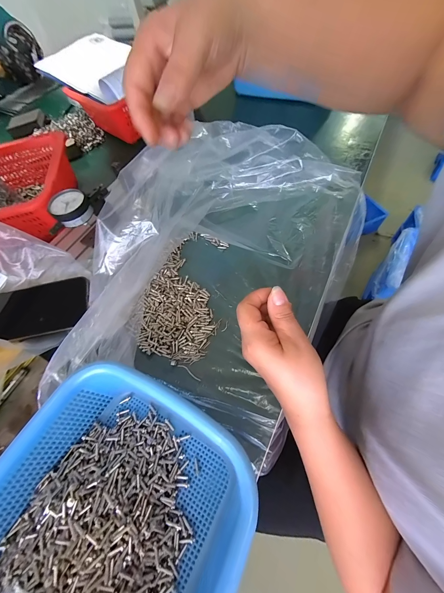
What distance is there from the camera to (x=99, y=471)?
0.713 feet

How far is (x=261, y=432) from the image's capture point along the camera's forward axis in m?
0.24

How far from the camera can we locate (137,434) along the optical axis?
24.3 centimetres

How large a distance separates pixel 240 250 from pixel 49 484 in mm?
347

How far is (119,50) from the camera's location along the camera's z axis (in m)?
0.66

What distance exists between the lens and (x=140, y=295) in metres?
0.34

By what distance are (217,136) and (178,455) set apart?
44.6cm

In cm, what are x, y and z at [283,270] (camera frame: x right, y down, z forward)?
(8.5, -3.6, 31.1)

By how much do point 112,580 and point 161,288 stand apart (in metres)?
0.29

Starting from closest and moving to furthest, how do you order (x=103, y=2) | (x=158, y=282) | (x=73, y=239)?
1. (x=158, y=282)
2. (x=73, y=239)
3. (x=103, y=2)

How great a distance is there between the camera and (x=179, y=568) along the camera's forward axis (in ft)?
0.65

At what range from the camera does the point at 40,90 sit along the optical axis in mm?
834

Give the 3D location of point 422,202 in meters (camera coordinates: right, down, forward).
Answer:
(1.067, -0.500, 1.198)

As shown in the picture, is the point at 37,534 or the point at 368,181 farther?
the point at 368,181

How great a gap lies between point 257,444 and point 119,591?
154 mm

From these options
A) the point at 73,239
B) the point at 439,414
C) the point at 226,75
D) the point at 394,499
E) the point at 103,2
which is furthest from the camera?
the point at 103,2

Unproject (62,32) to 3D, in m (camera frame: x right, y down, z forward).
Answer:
(-0.864, -1.423, 1.218)

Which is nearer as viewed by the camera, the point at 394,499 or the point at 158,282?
the point at 394,499

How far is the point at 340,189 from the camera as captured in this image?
387 mm

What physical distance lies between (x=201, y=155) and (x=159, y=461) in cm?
43.0

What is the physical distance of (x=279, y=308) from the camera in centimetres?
22.5

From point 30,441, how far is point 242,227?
366mm

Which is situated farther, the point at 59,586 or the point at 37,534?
the point at 37,534
